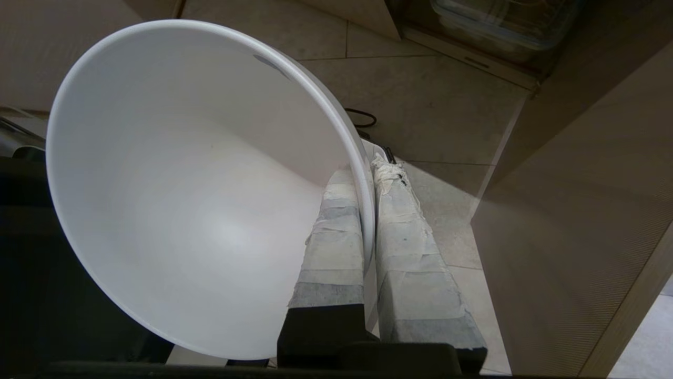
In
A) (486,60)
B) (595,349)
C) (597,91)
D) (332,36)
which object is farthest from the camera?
(332,36)

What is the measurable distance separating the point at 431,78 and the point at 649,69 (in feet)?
2.68

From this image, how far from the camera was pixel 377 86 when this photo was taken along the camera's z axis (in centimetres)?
115.9

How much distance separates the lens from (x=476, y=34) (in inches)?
33.45

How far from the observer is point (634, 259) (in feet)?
0.76

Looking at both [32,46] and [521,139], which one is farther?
[32,46]

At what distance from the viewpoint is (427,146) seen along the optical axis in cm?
112.4

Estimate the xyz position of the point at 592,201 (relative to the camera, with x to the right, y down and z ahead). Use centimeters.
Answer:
(24.9, 1.0, 32.7)

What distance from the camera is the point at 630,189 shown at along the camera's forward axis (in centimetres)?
27.2

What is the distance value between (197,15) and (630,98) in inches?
55.51

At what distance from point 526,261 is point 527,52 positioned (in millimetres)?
600

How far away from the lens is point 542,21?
0.73m

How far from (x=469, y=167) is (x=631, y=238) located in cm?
87.7

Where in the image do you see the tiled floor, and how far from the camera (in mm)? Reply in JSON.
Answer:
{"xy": [431, 100], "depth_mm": 1107}

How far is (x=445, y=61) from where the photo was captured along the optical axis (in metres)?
1.08

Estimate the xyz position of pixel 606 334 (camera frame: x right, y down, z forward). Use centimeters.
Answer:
(18.7, 9.9, 23.2)

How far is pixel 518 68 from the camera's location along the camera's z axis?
90.8cm

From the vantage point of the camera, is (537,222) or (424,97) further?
(424,97)
